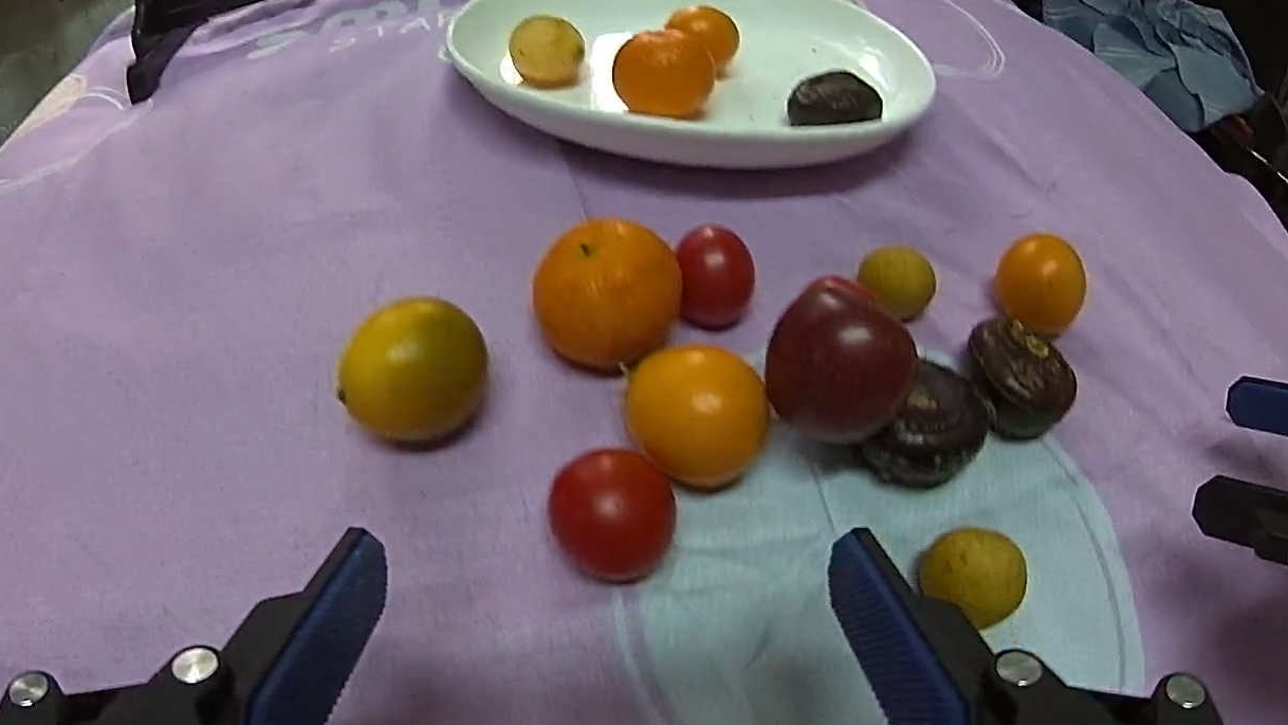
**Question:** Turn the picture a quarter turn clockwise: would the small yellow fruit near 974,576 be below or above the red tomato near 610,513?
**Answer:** below

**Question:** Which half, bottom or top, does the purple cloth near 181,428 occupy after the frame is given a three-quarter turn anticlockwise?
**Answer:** top

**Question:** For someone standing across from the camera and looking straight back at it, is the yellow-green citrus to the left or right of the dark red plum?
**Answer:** right

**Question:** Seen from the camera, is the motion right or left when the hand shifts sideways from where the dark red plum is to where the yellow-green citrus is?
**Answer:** left

